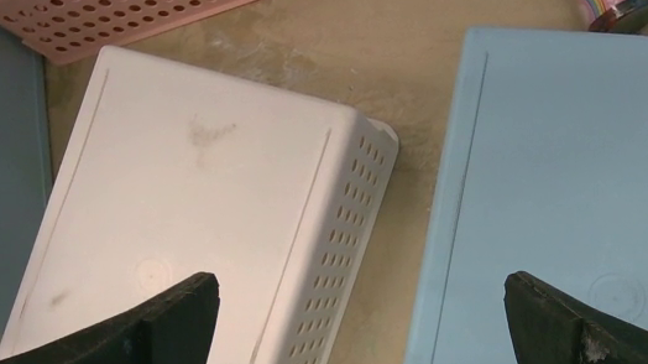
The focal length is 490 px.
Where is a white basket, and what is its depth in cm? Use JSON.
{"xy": [250, 183], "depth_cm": 28.5}
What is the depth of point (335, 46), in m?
0.372
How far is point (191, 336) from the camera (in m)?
0.127
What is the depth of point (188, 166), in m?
0.296
